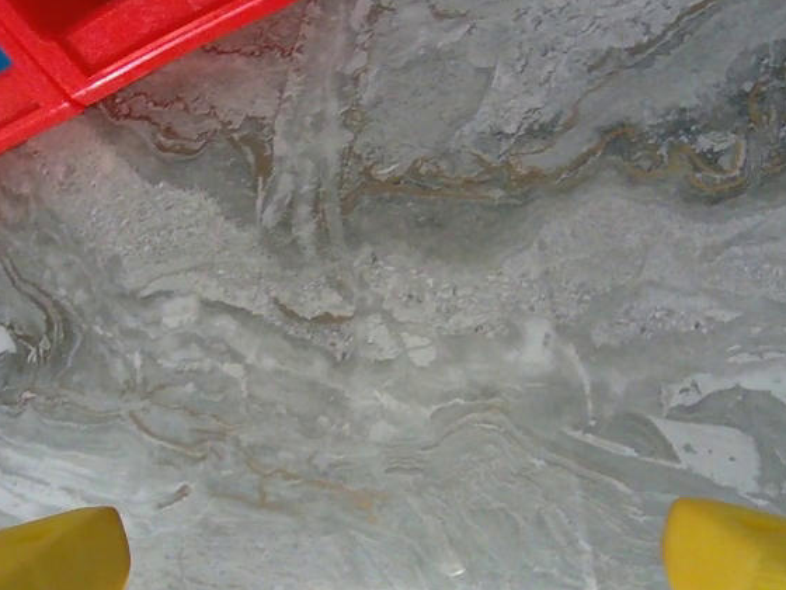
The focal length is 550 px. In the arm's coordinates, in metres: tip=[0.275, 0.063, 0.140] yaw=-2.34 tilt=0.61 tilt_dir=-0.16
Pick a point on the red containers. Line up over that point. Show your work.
Red containers: pixel (121, 28)
Going straight down, the gripper lands at: (516, 429)
Error right in the picture ≈ -0.151 m
Error up in the picture ≈ 0.167 m
Picture right, in the arm's axes = (cos(yaw), sin(yaw)) = (cos(-2.34), sin(-2.34)) = (-0.696, -0.718)
Picture up, in the arm's axes = (-sin(yaw), cos(yaw)) = (0.718, -0.696)
Move = error right × picture right + error up × picture up = -0.151 × (-0.696, -0.718) + 0.167 × (0.718, -0.696) = (0.225, -0.008) m
Target = tip + move = (0.275, 0.063) + (0.225, -0.008) = (0.500, 0.055) m
Length of the move = √(0.225² + (-0.008)²) = 0.225 m
Lined up to begin with (within 0.02 m)? 0.225 ≥ 0.02, so no
